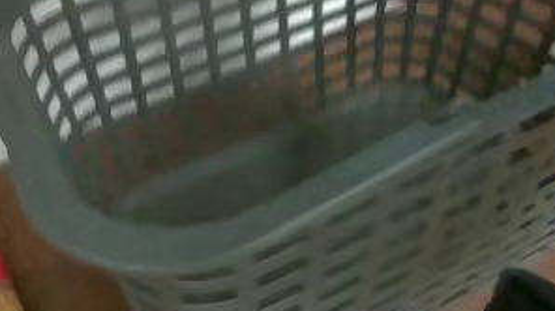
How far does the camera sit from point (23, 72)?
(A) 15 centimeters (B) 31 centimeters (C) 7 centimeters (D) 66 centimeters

(B)

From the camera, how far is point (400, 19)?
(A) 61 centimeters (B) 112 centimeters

(A)

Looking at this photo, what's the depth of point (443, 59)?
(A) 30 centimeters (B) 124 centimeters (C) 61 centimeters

(C)

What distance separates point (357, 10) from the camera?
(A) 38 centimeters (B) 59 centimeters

(B)

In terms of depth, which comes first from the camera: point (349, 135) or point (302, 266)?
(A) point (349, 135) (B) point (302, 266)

(B)

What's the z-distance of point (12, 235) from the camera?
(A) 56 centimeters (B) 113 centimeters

(A)

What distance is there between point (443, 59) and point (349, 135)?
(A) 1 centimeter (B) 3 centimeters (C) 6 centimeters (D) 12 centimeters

(D)

